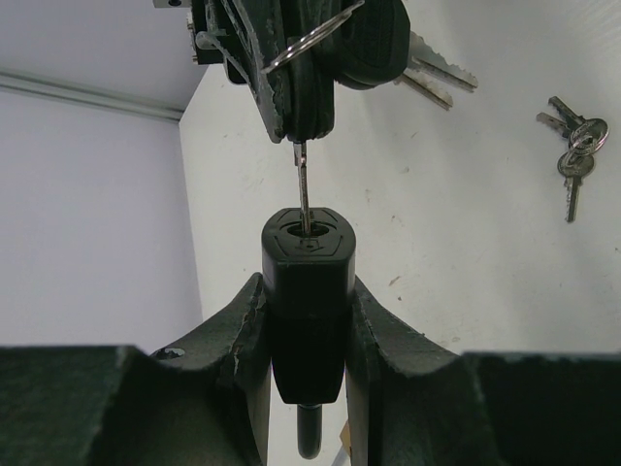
Q: Would a hand coming straight in from the right edge of the frame pass the black rectangular padlock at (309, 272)'s horizontal position before reaching the key at (576, 172)'s?
A: No.
Q: From which side of the photo should a sideways-moving cover start so that the key at (576, 172) stays visible longer than the black rectangular padlock, right or left?
A: Left.
Q: First claim: the key at (576, 172) is nearer the camera than the black rectangular padlock. Second claim: the black rectangular padlock is nearer the camera than the key at (576, 172). Which is false, the second claim or the first claim?
A: The first claim.
